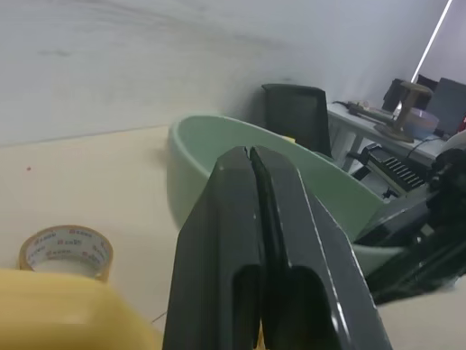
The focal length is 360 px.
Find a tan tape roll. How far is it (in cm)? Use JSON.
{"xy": [63, 242], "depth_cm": 34.1}
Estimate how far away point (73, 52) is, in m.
0.54
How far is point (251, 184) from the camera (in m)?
0.07
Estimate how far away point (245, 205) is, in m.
0.07
